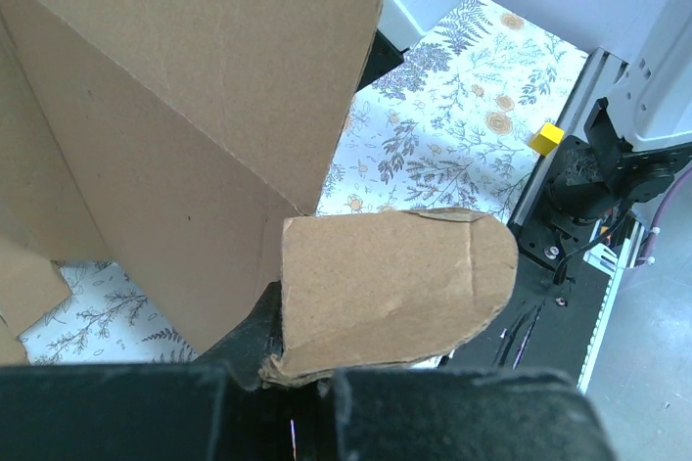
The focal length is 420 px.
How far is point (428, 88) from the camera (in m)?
0.55
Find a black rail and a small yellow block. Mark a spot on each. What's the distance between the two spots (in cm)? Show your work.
Black rail: at (569, 295), depth: about 43.8 cm
Small yellow block: at (549, 137), depth: about 50.9 cm
Gap across the image: about 18.4 cm
Depth gap = 50.9 - 43.8 = 7.1 cm
Distance = sqrt(gap across the image^2 + depth gap^2) = sqrt(18.4^2 + 7.1^2) = 19.7 cm
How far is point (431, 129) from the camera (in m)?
0.52
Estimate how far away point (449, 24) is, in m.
0.61
